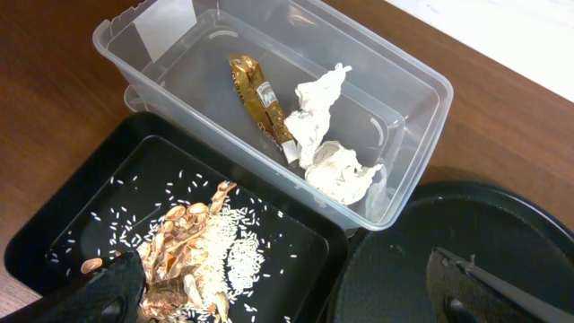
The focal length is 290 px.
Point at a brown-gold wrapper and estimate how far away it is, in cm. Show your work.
Location: (256, 92)
Endpoints: (250, 114), (277, 101)
Apparent size = sqrt((277 - 250)^2 + (114 - 101)^2) = 30 px
Physical size: about 3.6 cm
Distance = focal length * physical size / apparent size = 290 * 3.6 / 30 = 34.8 cm
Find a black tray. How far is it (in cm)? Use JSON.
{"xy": [148, 152], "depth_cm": 33.3}
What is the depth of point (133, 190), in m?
0.316
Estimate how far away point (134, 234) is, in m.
0.301
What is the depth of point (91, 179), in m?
0.299
